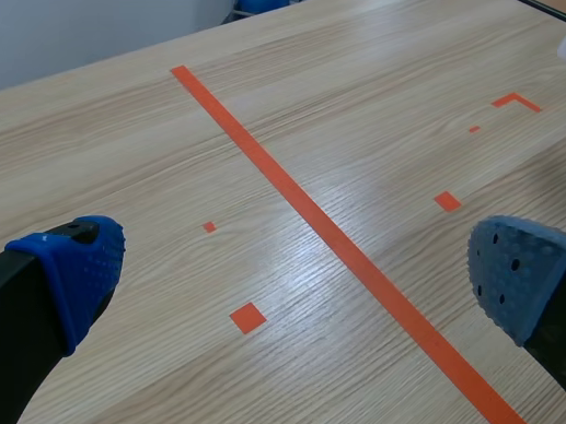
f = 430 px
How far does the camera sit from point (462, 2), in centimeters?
58.2 centimeters.
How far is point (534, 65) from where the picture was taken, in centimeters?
The camera is 50.8 centimeters from point (534, 65).
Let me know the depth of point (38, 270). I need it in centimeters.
About 8.2 centimeters.
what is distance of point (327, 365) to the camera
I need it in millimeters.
About 289 millimeters.
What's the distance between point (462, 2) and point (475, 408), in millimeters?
Just about 519 millimeters.
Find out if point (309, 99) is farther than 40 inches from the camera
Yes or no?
No
